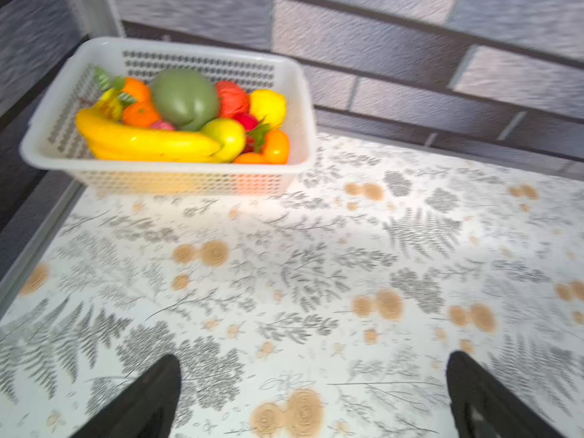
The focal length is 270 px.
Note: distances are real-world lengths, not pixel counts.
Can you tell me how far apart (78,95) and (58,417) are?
0.374 meters

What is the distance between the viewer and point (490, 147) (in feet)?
1.986

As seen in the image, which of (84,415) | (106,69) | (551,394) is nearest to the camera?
(84,415)

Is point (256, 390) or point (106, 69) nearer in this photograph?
point (256, 390)

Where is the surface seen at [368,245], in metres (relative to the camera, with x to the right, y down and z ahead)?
(0.125, 0.039, 0.438)

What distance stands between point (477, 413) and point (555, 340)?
19.38 inches

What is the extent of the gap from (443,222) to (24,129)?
65.0 centimetres

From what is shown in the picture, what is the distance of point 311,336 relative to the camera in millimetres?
357

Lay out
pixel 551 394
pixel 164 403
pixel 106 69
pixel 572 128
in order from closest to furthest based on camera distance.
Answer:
pixel 164 403 → pixel 551 394 → pixel 106 69 → pixel 572 128

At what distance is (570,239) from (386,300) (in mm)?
418

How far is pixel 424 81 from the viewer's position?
50.5 cm

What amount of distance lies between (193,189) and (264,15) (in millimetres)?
295

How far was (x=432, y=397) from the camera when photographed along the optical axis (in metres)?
0.335

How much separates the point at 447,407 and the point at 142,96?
533 mm

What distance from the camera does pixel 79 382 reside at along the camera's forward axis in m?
0.311

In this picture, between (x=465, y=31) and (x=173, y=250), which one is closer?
(x=173, y=250)

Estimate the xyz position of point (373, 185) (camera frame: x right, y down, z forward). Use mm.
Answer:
(156, -59, 505)

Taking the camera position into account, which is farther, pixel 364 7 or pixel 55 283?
pixel 364 7

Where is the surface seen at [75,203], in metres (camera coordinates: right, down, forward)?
(-0.314, -0.022, 0.424)

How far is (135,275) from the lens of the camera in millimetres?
375

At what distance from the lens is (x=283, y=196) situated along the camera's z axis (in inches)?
18.46

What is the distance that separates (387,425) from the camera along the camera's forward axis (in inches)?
12.45

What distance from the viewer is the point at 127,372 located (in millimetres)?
320
